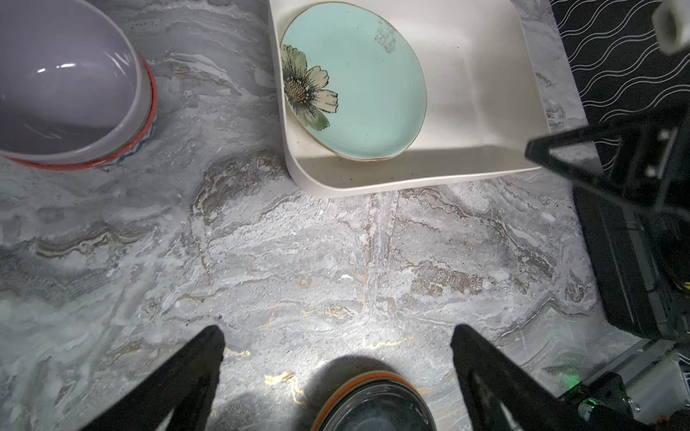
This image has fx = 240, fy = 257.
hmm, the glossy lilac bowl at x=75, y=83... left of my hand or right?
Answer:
Left.
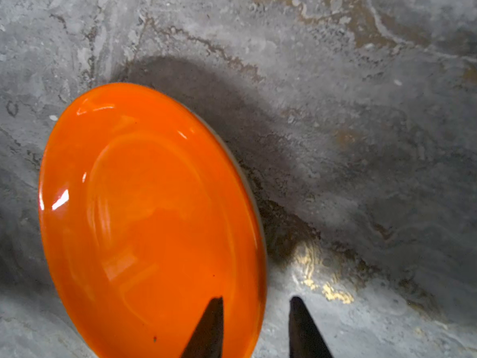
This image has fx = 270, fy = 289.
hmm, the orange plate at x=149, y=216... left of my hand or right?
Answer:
Left.
